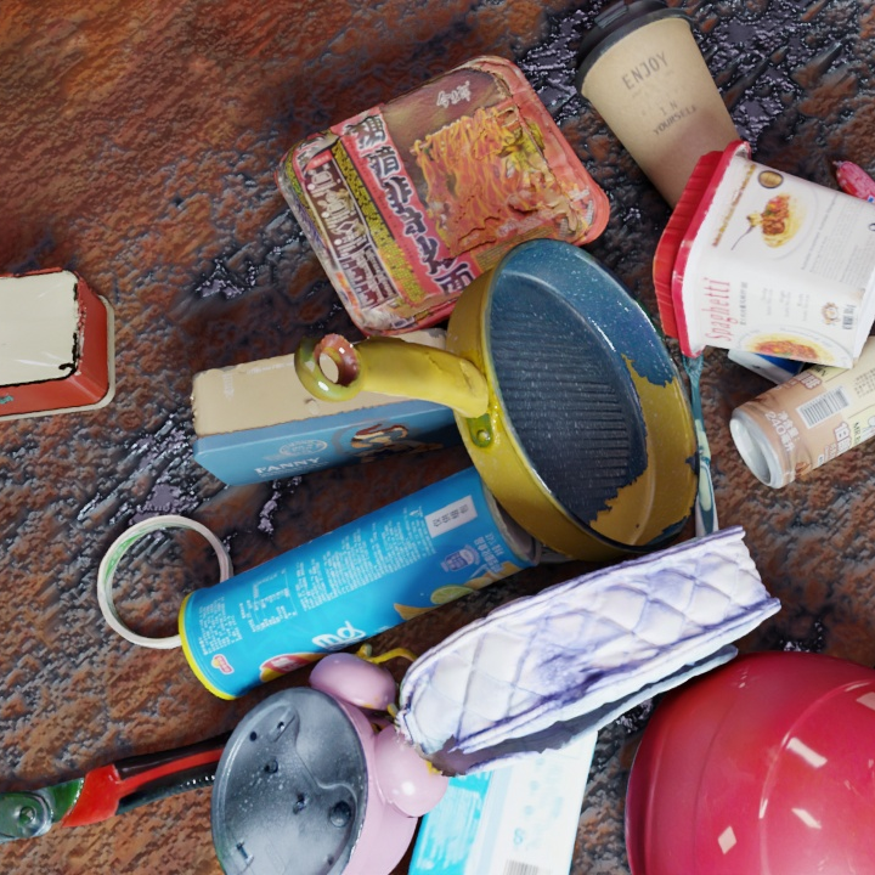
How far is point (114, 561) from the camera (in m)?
0.718
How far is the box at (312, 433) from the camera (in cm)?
71.7
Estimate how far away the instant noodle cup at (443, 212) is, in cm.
76.1
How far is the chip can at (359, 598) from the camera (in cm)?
66.4
